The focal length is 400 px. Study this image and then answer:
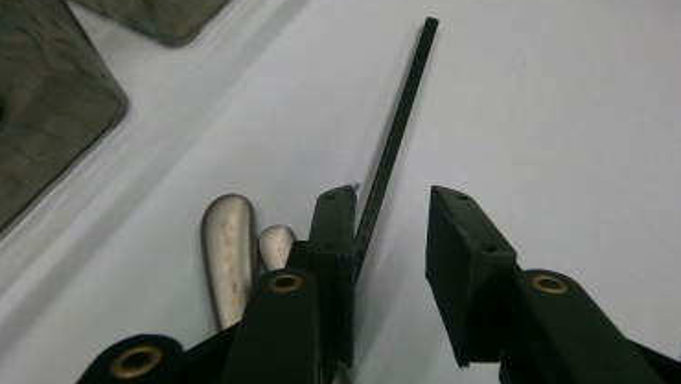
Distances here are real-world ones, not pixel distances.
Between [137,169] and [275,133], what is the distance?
5.4 centimetres

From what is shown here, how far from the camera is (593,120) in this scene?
0.167 m

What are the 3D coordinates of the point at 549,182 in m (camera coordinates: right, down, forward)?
(0.082, -0.004, 0.153)

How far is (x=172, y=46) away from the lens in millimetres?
183

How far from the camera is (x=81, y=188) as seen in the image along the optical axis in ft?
0.497

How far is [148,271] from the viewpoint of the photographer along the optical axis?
138 mm

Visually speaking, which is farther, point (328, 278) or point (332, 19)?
point (332, 19)

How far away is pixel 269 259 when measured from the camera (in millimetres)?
136

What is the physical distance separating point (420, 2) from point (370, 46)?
0.041 metres

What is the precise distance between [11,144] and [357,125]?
0.383 ft

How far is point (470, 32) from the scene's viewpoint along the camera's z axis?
0.190m

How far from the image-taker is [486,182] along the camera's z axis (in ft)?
0.503

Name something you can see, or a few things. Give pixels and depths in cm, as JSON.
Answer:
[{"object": "thin black square-edged stick", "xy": [400, 120], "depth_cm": 16.5}]

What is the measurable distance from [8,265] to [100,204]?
0.033m

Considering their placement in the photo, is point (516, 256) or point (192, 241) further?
point (192, 241)

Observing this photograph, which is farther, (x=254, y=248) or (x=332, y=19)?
(x=332, y=19)

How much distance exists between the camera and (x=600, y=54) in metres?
0.185

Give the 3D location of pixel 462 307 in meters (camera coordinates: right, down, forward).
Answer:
(0.024, 0.023, 0.078)
